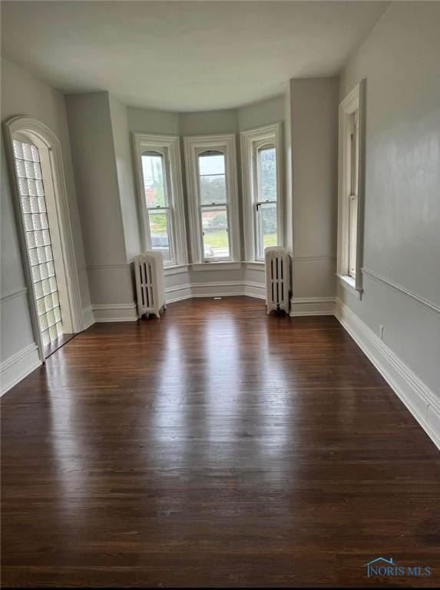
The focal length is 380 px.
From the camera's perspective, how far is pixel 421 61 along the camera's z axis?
240cm

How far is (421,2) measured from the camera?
237cm

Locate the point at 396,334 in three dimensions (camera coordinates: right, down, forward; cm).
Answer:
(138, 31, 296)

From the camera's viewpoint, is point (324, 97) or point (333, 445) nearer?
point (333, 445)

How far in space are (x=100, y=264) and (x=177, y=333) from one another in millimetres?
1503

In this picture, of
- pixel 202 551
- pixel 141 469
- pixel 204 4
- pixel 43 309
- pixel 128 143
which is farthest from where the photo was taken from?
pixel 128 143

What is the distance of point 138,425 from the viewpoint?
2.68 m

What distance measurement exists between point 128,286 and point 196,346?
162 centimetres

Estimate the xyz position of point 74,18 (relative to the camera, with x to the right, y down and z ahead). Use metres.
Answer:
(-1.10, -2.08, 2.84)

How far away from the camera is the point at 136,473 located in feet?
7.12

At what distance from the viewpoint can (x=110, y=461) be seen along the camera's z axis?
229 centimetres

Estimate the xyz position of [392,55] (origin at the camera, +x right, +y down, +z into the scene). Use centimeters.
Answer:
(131, -182, 288)

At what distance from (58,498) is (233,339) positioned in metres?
2.60

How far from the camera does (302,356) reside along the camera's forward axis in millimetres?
3748

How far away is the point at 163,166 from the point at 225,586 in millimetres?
5601

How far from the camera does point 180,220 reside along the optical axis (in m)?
6.14

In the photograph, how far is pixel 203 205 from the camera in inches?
244

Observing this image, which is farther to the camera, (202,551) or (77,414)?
(77,414)

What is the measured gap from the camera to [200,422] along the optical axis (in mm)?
2676

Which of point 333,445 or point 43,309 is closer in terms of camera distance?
point 333,445

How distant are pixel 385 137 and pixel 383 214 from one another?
0.62 m

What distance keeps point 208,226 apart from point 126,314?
205 centimetres

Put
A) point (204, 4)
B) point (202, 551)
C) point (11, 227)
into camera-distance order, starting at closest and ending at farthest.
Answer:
point (202, 551), point (204, 4), point (11, 227)
